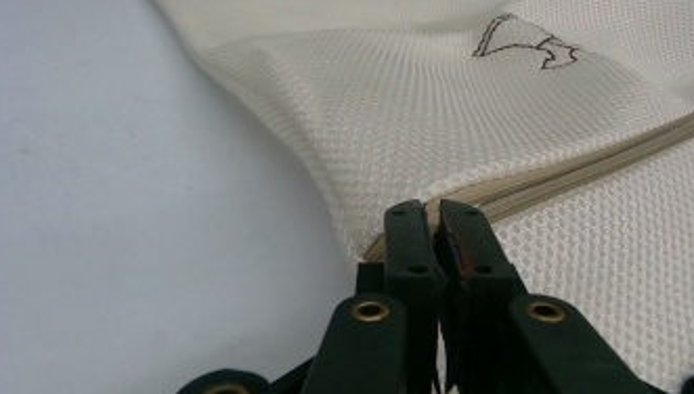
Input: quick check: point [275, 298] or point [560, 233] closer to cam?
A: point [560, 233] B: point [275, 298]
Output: A: point [560, 233]
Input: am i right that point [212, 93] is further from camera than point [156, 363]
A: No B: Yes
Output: B: Yes
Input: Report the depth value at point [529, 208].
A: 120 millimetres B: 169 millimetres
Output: B: 169 millimetres
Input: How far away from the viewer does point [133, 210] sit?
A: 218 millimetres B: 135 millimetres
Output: A: 218 millimetres
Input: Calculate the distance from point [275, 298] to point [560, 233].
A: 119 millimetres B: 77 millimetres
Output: A: 119 millimetres
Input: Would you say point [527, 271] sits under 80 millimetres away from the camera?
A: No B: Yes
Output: A: No
